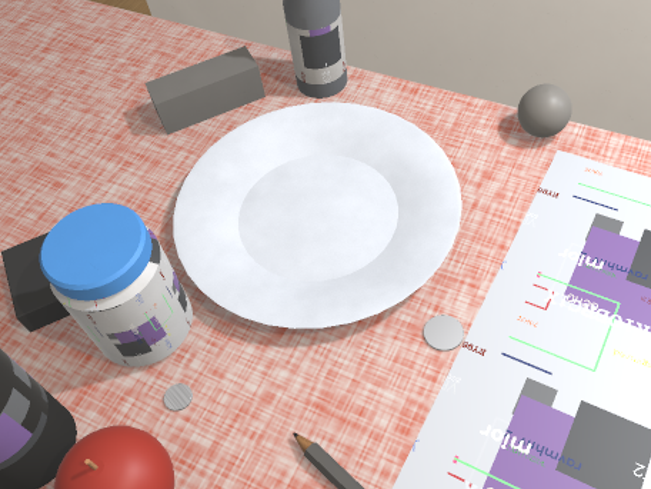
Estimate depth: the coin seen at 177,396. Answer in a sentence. Along the camera's viewing axis, the coin seen at 177,396 is 41.9 cm out.
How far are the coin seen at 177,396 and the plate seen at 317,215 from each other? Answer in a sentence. The real-world distance between the coin seen at 177,396 and the plate seen at 317,215 is approximately 16.4 cm.
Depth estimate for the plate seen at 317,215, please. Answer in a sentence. From the lens, the plate seen at 317,215 is about 49.2 cm away.
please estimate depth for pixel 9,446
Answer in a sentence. In this image, the depth of pixel 9,446 is roughly 35.4 cm.
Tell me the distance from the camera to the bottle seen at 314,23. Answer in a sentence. Relative to the camera, the bottle seen at 314,23 sits at a depth of 51.4 cm.
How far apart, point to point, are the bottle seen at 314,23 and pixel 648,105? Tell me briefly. Straight-line distance, the bottle seen at 314,23 to pixel 648,105: 52.1 cm.
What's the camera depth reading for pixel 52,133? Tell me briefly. The distance between the lens and pixel 52,133 is 58.1 cm.
